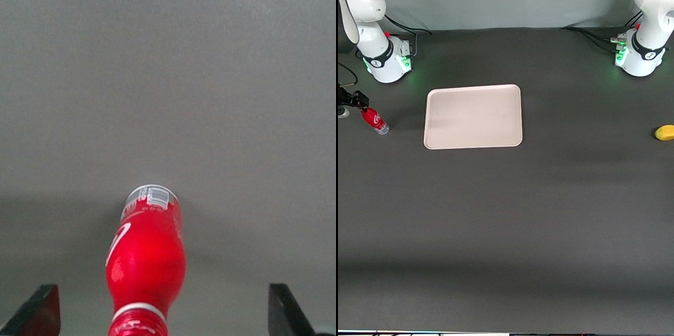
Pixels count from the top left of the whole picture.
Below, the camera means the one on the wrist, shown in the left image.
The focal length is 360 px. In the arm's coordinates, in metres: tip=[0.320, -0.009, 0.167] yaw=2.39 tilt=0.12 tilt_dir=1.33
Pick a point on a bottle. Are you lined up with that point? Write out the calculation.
Bottle: at (145, 286)
Spot straight below the gripper: (160, 235)
Offset right in the image ≈ -0.008 m
Offset up in the image ≈ -0.015 m
Image right, in the arm's axes = (cos(yaw), sin(yaw)) = (cos(2.39), sin(2.39)) = (-0.731, 0.683)
Image up, in the arm's axes = (-sin(yaw), cos(yaw)) = (-0.683, -0.731)
Move = offset right × image right + offset up × image up = -0.008 × (-0.731, 0.683) + (-0.015) × (-0.683, -0.731) = (0.016, 0.006) m
New position = tip + move = (0.320, -0.009) + (0.016, 0.006) = (0.336, -0.003) m
Length of the move = √(0.016² + 0.006²) = 0.017 m
Lined up (within 0.02 m)? 0.017 < 0.02, so yes
